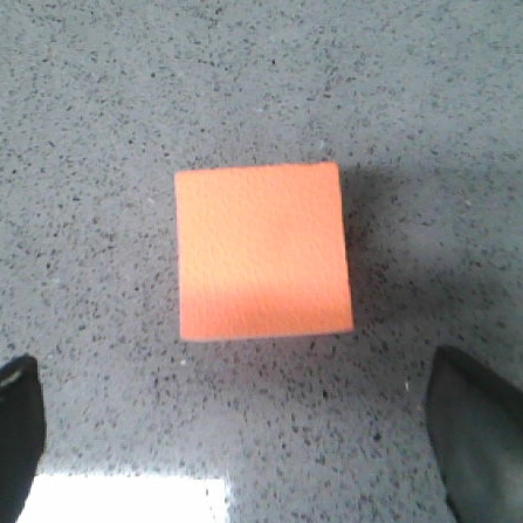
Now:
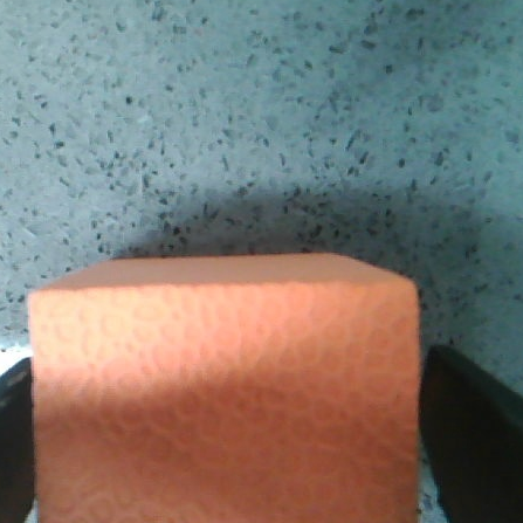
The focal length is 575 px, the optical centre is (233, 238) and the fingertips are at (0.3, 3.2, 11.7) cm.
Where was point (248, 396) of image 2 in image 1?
[267, 212]
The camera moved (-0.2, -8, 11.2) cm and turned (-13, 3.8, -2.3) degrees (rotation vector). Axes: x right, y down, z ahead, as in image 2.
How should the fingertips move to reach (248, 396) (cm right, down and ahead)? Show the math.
Same point in image 1: (267, 212)
Lens distortion: small
With the camera's turn undone = (267, 212) rotated by (13, -3.8, 2.3) degrees = (233, 78)
Disparity in y = 78 - 396 = -318 px
Pixels from centre = 78 - 238 = -160 px
Depth = (focal length * move down - pixels from centre * move ahead) / disparity = (575 * (-8) - (-160) * 11.2) / (-318) = (-4600 - (-1792)) / (-318) = -2808 / (-318) = 8.8 cm
Right of the camera = (x - centre x) * depth / focal length = (248 - 233) * 8.8 / 575 = 0.2 cm
Down from the camera = (y - centre y) * depth / focal length = (396 - 238) * 8.8 / 575 = 2.4 cm
From the fingertips = (right, down, depth) - fingertips = (0.2, 2.4, 8.8) - (0.3, 3.2, 11.7) = (-0.1, -0.8, -2.9) cm
Between the fingers? maybe
